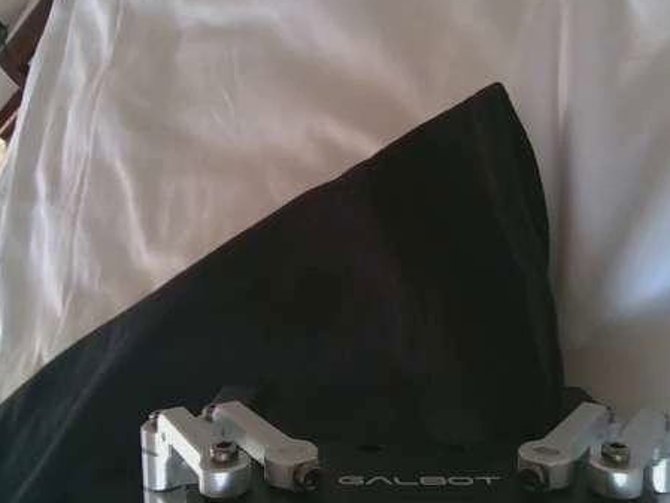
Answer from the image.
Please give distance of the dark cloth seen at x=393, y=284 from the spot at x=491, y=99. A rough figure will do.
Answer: 8 cm
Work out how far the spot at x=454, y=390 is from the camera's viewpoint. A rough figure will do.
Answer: 18 cm
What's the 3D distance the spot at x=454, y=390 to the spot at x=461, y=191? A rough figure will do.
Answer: 7 cm
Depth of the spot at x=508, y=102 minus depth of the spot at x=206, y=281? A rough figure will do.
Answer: -6 cm
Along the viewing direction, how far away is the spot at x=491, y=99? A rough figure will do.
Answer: 22 cm
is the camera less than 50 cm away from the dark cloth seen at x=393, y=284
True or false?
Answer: true
